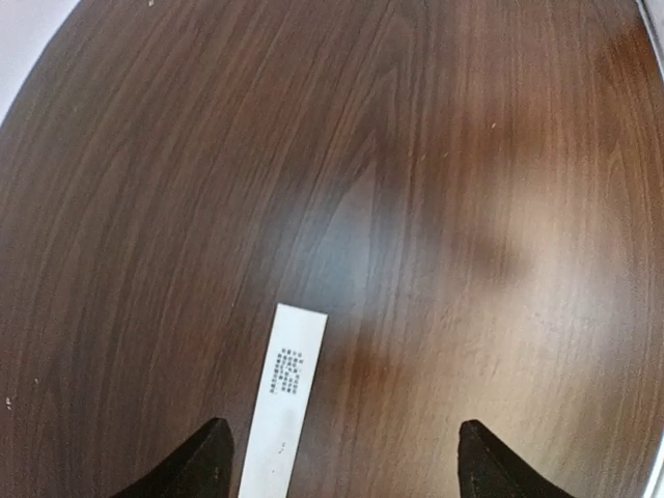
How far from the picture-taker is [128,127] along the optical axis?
0.231 m

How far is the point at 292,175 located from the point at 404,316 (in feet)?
0.360

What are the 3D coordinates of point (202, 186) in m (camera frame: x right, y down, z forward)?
(-0.091, -0.049, 0.216)

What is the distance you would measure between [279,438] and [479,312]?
138 millimetres

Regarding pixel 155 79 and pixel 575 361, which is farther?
pixel 155 79

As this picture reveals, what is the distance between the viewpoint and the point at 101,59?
25.2 centimetres

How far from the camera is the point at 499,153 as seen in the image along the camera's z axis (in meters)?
0.211

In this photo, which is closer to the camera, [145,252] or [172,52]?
[145,252]

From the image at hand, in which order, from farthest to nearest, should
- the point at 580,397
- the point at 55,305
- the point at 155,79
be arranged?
the point at 155,79 > the point at 55,305 > the point at 580,397

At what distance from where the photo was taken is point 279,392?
18.7 cm

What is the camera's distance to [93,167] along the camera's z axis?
226 mm

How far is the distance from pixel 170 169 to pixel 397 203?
0.515 feet

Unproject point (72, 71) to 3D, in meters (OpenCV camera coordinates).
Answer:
(-0.281, -0.197, 0.254)

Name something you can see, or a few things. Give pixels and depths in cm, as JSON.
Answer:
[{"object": "strip", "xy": [282, 409], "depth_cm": 18.5}]

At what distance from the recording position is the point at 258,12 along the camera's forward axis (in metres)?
0.246

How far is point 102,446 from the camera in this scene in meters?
0.186

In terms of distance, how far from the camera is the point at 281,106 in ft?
0.736

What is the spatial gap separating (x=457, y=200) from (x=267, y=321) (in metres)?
0.135
